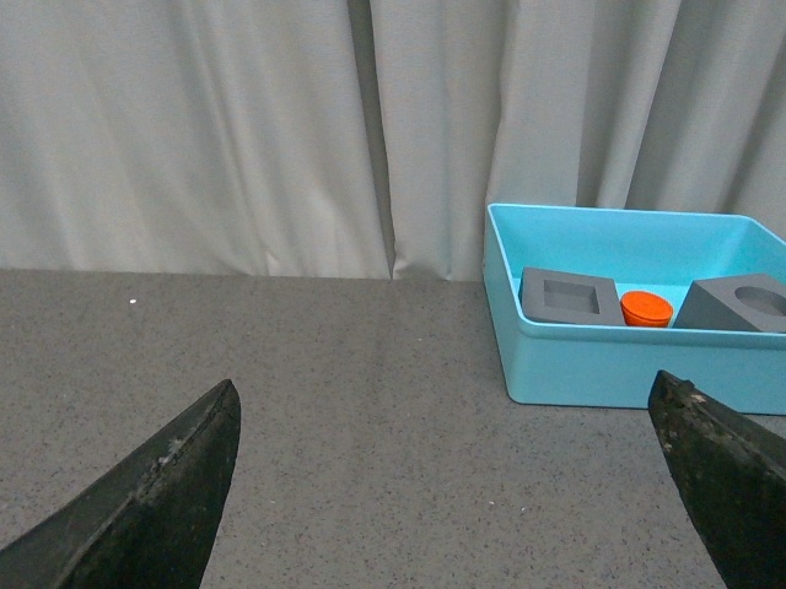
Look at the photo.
**Question:** how much to nudge the hand left or right for the blue box at <596, 355>
(Unit: meters)
**Answer:** right by 0.162 m

**Question:** What is the depth gap between the gripper fingertips and the blue box at <596, 355>, along the approach direction only (meters)?
**Answer:** about 0.256 m

